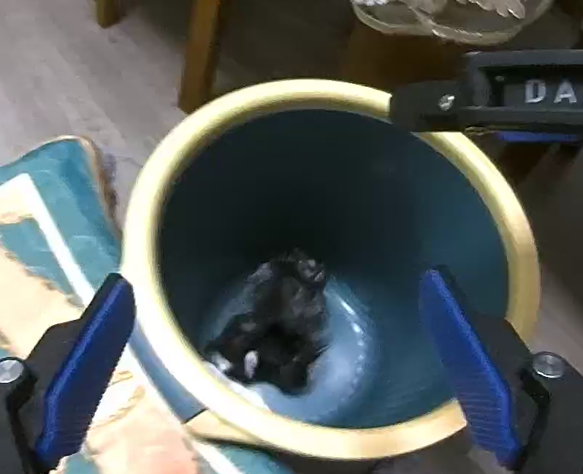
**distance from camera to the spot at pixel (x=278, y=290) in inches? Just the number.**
17.9

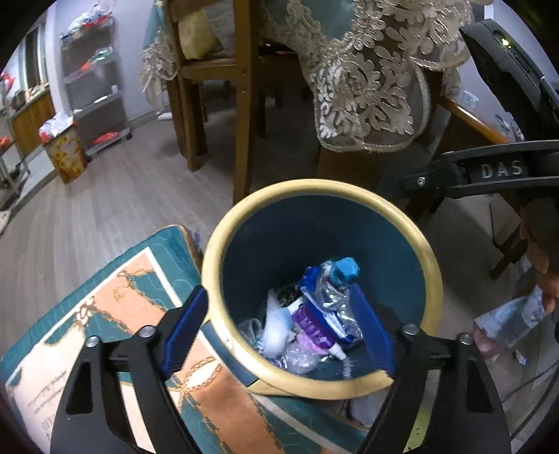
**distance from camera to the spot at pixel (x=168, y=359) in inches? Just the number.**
2.4

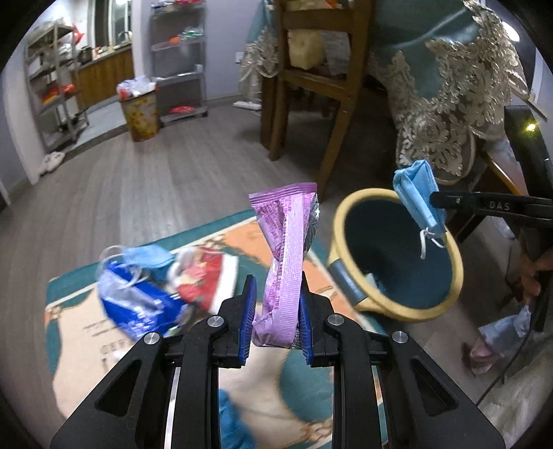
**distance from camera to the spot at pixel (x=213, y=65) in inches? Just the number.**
44.2

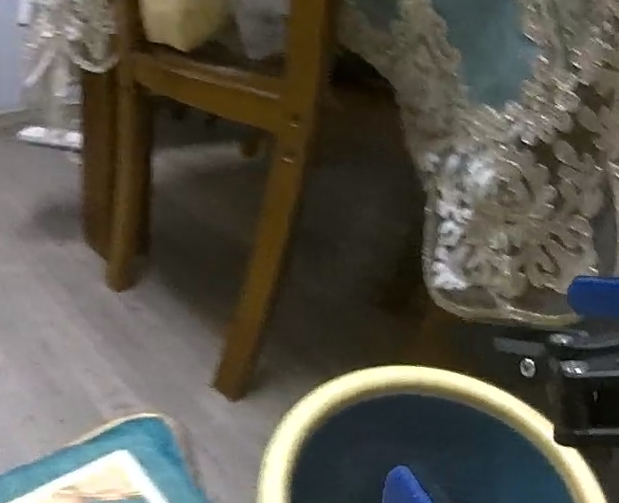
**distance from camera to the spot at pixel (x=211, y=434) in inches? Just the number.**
25.7

